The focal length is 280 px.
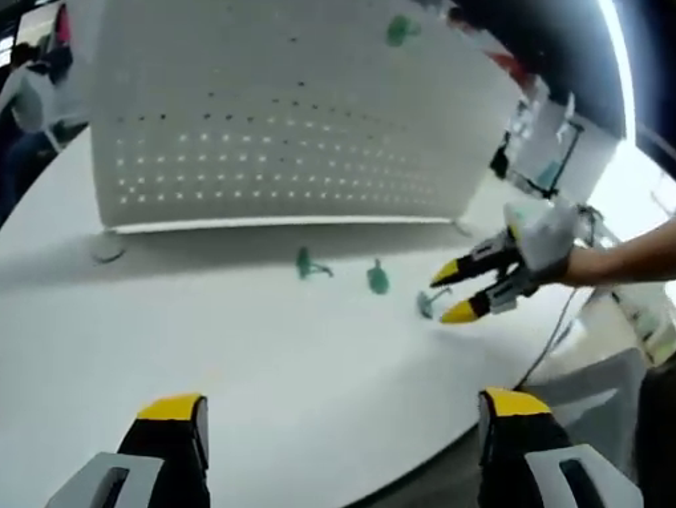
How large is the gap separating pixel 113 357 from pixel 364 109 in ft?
1.344

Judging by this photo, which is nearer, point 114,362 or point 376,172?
point 114,362

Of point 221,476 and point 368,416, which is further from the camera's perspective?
point 368,416

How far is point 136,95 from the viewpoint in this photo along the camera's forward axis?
0.671ft

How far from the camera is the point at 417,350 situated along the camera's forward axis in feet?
0.983

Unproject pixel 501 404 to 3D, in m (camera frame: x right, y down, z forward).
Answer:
(0.062, 0.057, 0.083)

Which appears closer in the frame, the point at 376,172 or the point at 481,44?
the point at 376,172

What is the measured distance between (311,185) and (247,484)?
36.7cm

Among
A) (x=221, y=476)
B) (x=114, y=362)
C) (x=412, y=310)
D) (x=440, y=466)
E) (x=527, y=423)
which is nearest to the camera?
(x=527, y=423)

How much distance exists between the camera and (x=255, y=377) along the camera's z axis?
22.2 centimetres

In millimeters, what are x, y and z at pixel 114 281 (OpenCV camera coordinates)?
(-247, 27, 239)

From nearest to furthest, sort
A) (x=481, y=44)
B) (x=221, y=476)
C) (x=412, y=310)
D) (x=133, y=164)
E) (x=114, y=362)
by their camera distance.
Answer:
(x=221, y=476)
(x=114, y=362)
(x=133, y=164)
(x=412, y=310)
(x=481, y=44)

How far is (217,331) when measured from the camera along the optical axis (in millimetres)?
244

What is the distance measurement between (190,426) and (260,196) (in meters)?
0.333

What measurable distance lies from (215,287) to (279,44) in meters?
0.279

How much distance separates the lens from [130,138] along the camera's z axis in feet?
0.760

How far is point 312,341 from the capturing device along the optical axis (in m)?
0.272

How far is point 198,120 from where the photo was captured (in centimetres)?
26.3

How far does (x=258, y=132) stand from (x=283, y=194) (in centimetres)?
10.3

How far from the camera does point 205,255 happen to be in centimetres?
31.6

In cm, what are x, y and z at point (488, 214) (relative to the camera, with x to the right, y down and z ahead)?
(48.5, -13.0, 81.7)

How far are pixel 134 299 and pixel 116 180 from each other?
0.478 ft

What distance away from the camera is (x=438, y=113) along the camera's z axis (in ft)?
1.335
